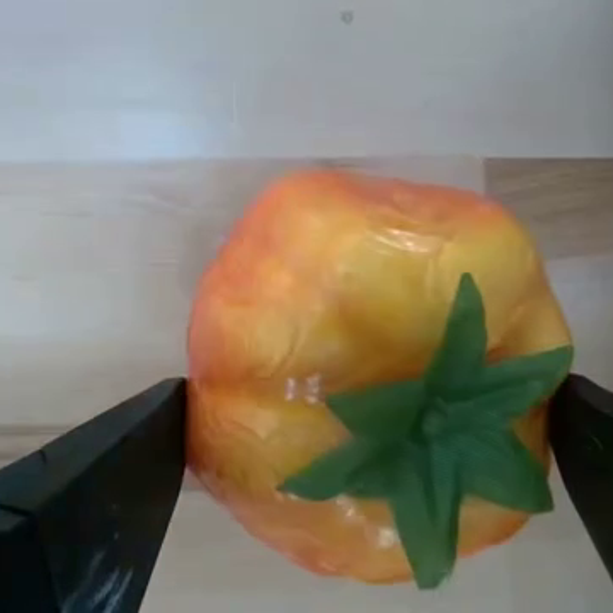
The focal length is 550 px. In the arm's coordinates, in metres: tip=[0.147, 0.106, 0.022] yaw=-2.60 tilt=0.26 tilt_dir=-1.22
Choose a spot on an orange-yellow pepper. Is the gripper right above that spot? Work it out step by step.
Orange-yellow pepper: at (361, 368)
Spot straight below the gripper: (371, 403)
Offset right in the picture ≈ -0.004 m
Offset up in the picture ≈ 0.009 m
Picture right, in the arm's axes = (cos(yaw), sin(yaw)) = (cos(-2.60), sin(-2.60)) = (-0.857, -0.516)
Picture up, in the arm's axes = (-sin(yaw), cos(yaw)) = (0.516, -0.857)
Move = offset right × picture right + offset up × picture up = -0.004 × (-0.857, -0.516) + 0.009 × (0.516, -0.857) = (0.008, -0.006) m
Goal = tip + move = (0.147, 0.106) + (0.008, -0.006) = (0.155, 0.100) m
Length of the move = √(0.008² + (-0.006)²) = 0.010 m
Lined up (within 0.02 m)? 0.010 < 0.02, so yes
